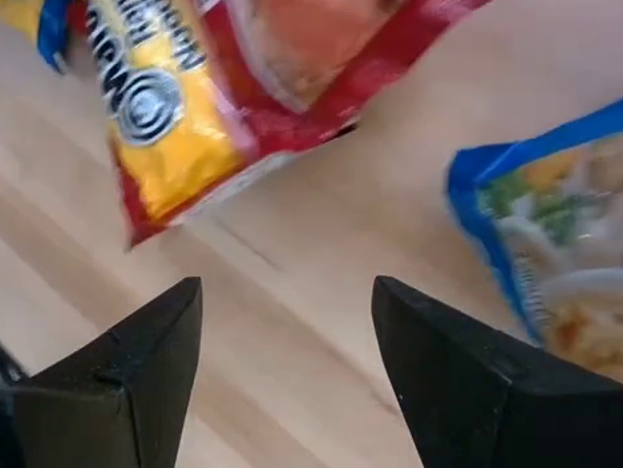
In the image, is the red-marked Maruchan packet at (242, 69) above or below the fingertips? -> Above.
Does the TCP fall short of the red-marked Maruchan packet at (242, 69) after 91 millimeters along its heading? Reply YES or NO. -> NO.
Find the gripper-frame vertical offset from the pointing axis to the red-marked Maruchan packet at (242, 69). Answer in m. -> Up: 0.054 meters.
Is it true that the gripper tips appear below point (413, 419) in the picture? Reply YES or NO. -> NO.
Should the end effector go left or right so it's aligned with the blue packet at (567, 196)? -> Right.
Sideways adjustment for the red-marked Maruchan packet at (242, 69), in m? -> Left: 0.015 meters.
